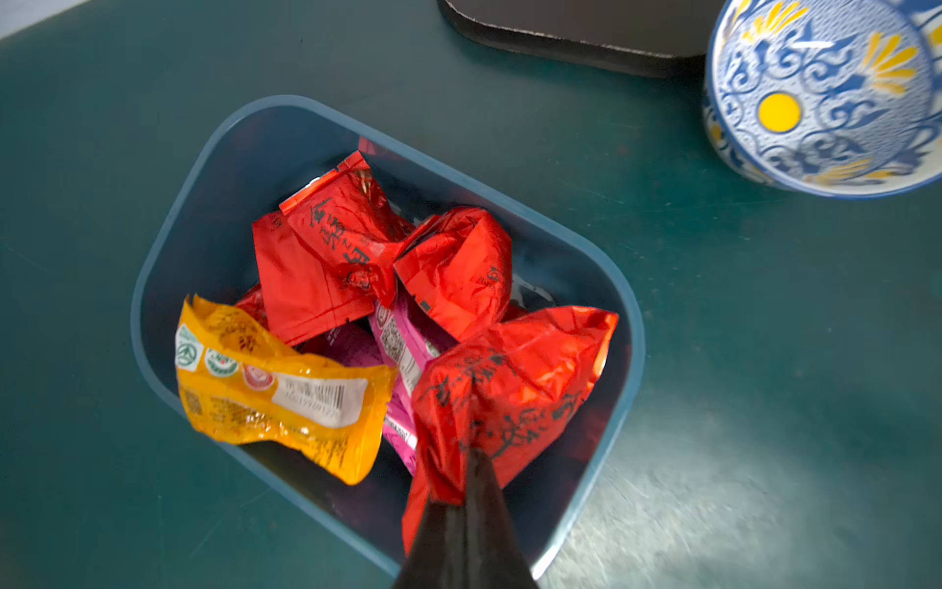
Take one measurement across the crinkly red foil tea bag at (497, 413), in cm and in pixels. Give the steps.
Real span ~ 4.0 cm
Edges: (453, 348), (530, 461)
Span in the image = sqrt((530 - 453)**2 + (461 - 348)**2) = 137 px
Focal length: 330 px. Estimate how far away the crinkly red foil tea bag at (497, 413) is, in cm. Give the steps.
Depth = focal length * real span / span in the image = 330 * 4.0 / 137 = 9.6 cm
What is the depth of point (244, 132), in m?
0.177
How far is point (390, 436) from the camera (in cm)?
17.5
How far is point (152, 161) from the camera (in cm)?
25.4
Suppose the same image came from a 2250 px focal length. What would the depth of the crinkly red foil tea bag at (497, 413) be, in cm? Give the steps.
Depth = focal length * real span / span in the image = 2250 * 4.0 / 137 = 65.7 cm
